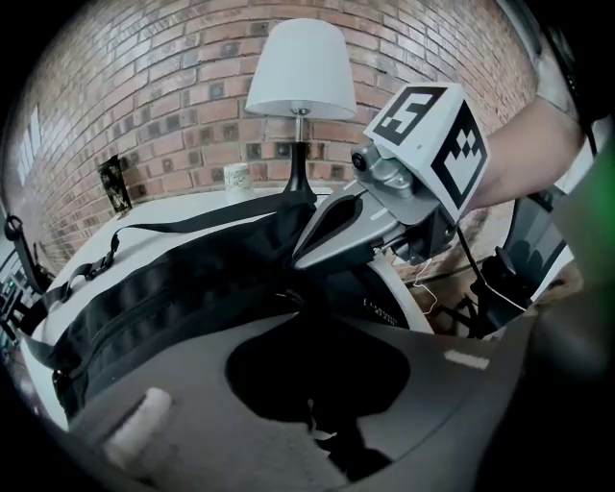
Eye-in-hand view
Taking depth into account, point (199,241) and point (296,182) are 25 centimetres apart.
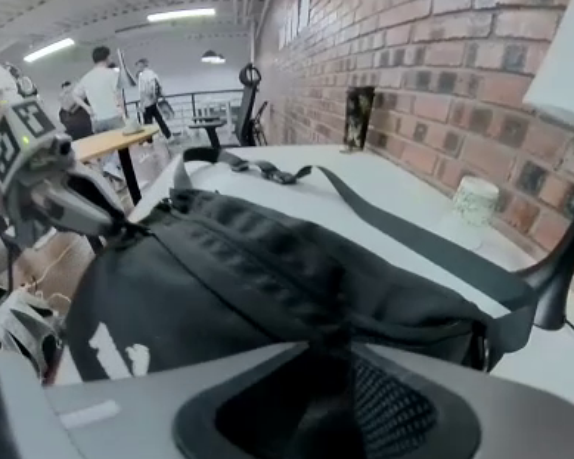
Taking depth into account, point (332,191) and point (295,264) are 25 centimetres apart.
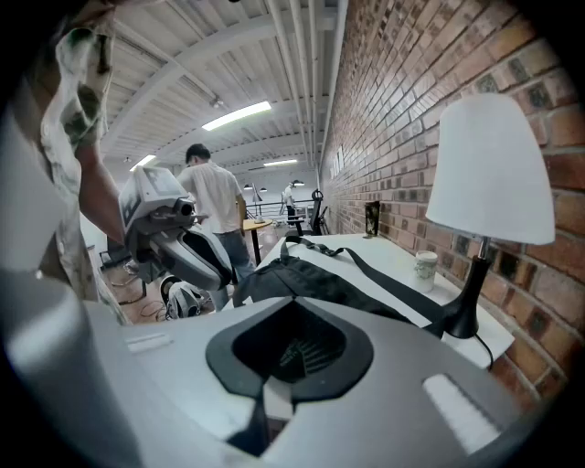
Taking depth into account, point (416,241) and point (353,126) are 108 centimetres apart.
